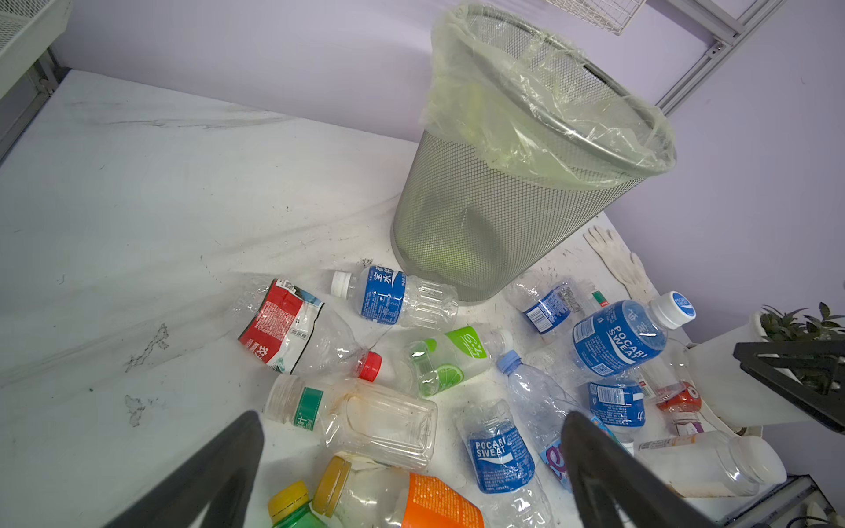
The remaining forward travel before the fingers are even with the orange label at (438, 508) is 8.1 cm.
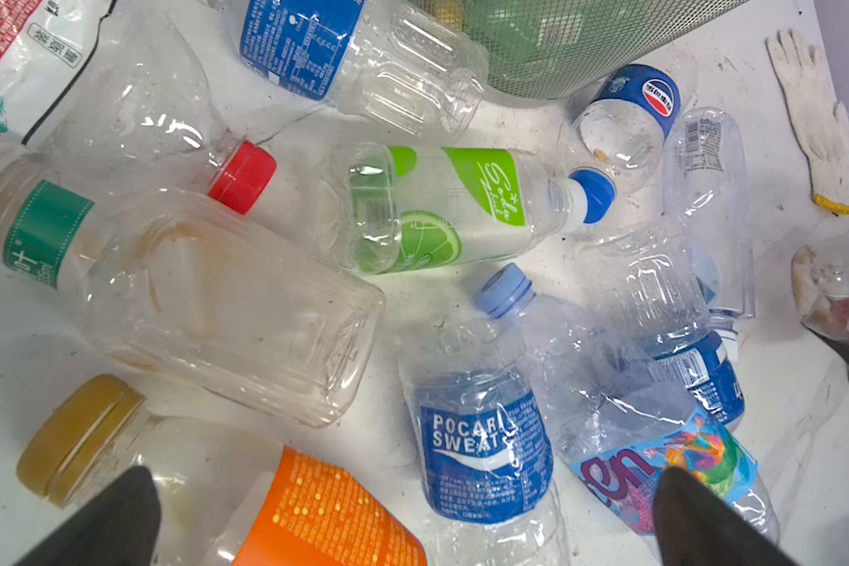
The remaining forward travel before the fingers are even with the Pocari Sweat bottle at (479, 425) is 9.2 cm.
